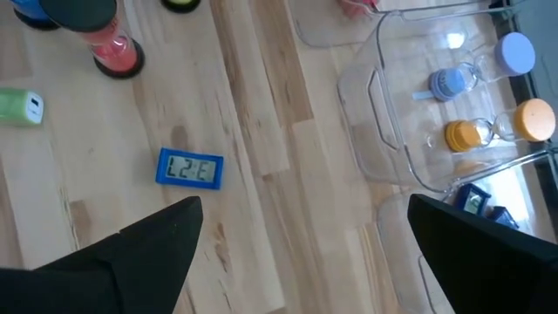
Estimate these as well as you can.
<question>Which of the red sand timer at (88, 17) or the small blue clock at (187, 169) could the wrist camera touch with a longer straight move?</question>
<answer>the small blue clock</answer>
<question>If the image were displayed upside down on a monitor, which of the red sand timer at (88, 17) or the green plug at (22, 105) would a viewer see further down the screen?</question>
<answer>the red sand timer</answer>
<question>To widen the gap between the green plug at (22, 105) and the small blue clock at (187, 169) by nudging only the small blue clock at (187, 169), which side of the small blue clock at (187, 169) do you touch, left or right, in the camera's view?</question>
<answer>left</answer>
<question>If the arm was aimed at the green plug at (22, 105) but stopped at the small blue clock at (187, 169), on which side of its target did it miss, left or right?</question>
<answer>right</answer>
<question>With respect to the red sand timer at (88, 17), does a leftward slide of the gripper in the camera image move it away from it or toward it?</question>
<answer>toward it</answer>
